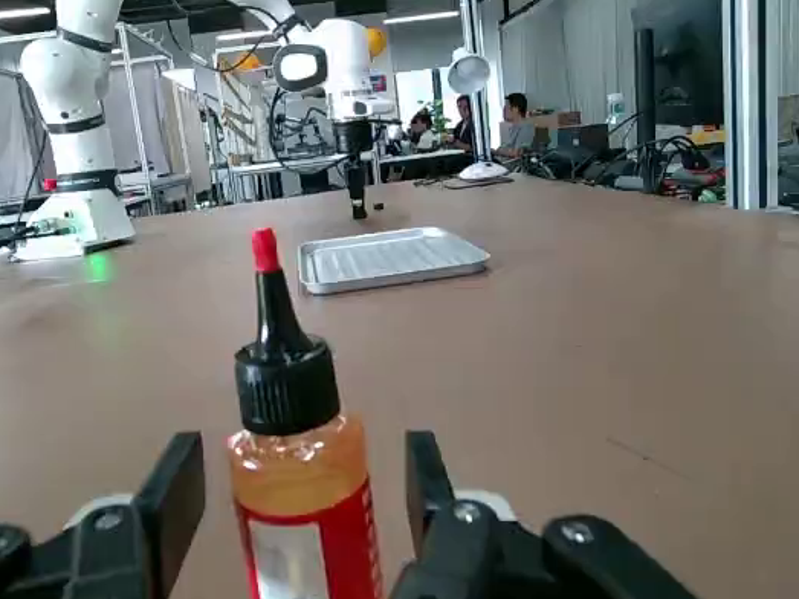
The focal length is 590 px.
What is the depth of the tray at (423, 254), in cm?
67.3
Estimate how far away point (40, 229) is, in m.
1.11
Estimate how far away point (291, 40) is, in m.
1.09
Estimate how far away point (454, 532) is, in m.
0.10
